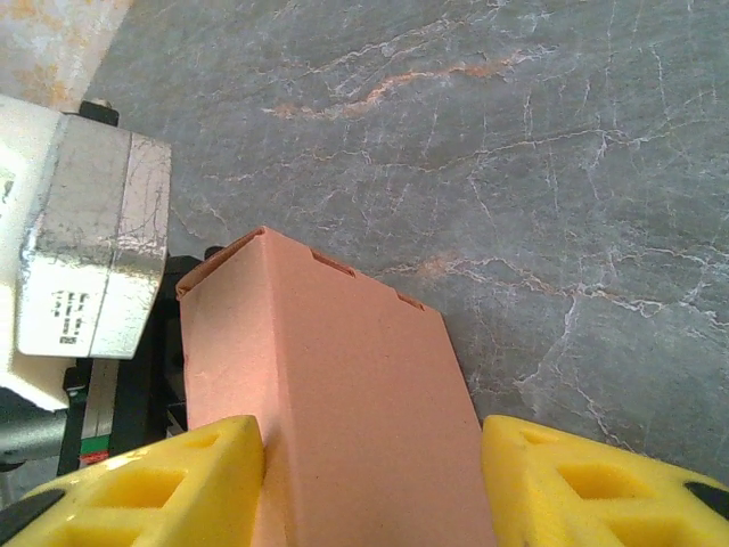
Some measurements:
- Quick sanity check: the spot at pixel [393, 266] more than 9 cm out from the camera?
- yep
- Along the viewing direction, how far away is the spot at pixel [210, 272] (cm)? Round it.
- 13 cm
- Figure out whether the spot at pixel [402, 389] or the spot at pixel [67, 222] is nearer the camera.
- the spot at pixel [67, 222]
